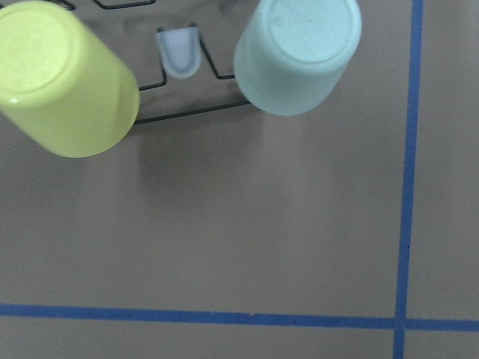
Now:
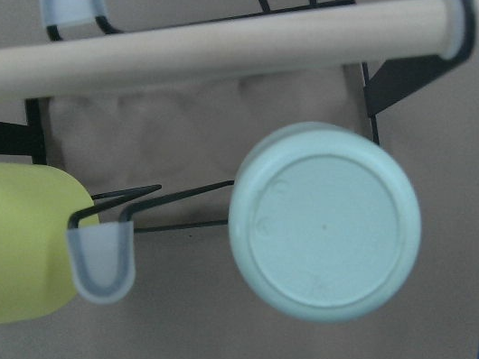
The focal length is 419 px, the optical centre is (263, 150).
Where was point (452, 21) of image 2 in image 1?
out of view
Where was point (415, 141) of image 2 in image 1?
hidden
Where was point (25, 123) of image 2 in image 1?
hidden
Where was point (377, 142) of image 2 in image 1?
hidden
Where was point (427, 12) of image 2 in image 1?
out of view
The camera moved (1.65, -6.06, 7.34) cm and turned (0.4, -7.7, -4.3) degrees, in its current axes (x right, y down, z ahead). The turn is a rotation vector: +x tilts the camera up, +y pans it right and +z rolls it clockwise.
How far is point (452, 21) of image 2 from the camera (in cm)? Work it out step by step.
Match in image 1: out of view, so can't triangulate
Depth ≈ 9.9 cm
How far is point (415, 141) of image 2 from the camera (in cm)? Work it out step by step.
Match in image 1: hidden, so can't triangulate
Depth ≈ 27.5 cm
